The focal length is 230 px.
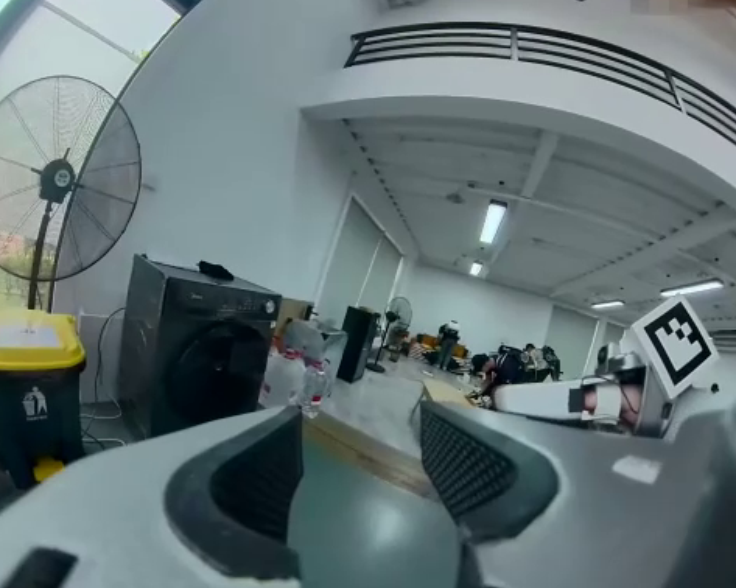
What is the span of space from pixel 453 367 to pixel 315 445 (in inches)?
201.85

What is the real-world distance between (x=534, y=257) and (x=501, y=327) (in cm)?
246.2

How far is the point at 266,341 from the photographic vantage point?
1136 millimetres

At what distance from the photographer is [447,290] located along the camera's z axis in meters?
6.311

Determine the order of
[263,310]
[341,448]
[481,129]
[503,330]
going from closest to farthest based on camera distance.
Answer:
[263,310] → [341,448] → [481,129] → [503,330]

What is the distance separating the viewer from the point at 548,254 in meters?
3.497

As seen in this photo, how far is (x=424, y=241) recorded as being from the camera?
5.429 metres

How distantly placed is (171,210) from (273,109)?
1125 millimetres

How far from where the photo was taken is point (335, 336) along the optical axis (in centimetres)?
237.4

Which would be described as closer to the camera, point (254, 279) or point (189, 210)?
point (189, 210)

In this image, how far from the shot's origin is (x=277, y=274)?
214.1 centimetres

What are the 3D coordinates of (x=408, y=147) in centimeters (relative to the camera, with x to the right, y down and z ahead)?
(45.2, -160.1, 230.7)

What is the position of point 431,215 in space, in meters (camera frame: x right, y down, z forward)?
(1.102, -1.350, 3.875)

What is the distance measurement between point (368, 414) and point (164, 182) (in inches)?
108.71

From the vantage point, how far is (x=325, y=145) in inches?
86.29

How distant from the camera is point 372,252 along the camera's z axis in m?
4.355

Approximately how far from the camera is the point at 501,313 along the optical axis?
5769 millimetres

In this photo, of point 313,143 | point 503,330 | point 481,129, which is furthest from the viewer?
point 503,330

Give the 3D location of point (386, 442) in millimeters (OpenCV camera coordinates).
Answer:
(186, 1399, 1999)

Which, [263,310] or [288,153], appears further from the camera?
[288,153]

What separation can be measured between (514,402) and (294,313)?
2493mm

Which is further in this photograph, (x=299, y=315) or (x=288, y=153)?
(x=299, y=315)

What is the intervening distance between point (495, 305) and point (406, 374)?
319.2cm
